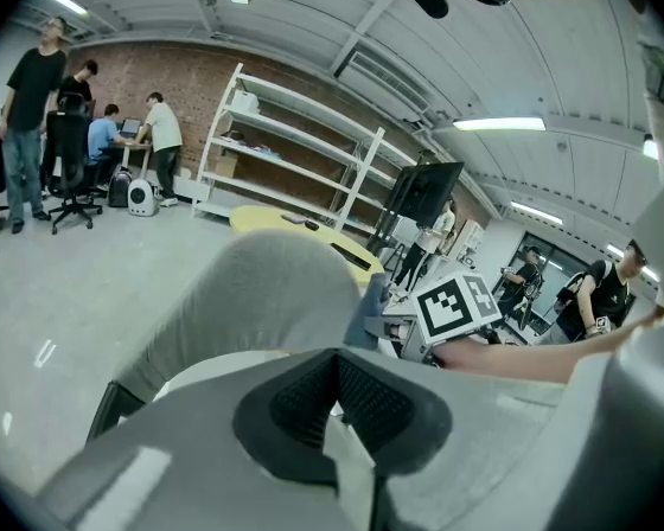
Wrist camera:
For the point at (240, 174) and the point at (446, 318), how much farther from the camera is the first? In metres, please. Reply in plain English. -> The point at (240, 174) is more remote from the camera than the point at (446, 318) by 2.21 metres.
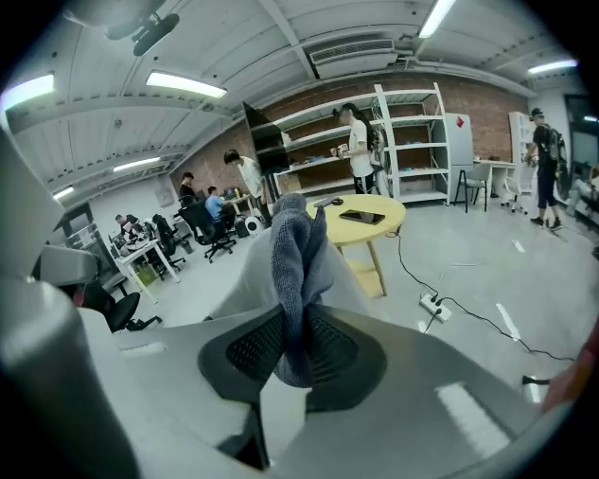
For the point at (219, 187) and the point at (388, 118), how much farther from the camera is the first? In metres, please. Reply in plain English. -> The point at (219, 187) is more remote from the camera than the point at (388, 118) by 2.26 metres.
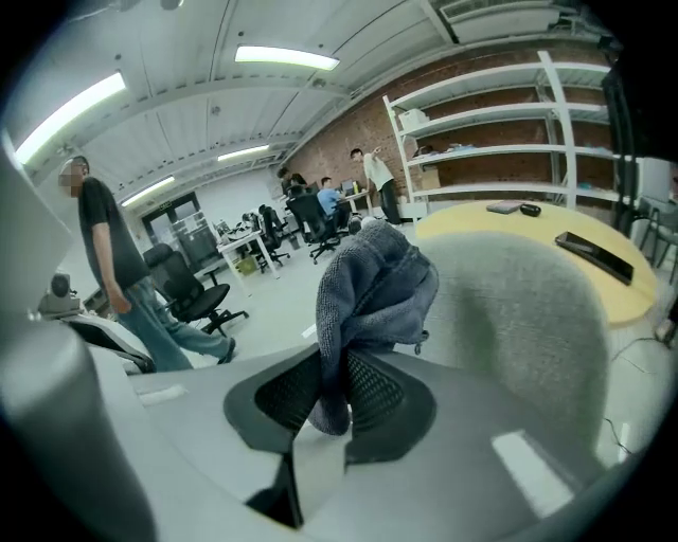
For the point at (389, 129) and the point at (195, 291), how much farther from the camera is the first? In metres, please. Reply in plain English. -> The point at (389, 129) is more remote from the camera than the point at (195, 291) by 0.80 metres.
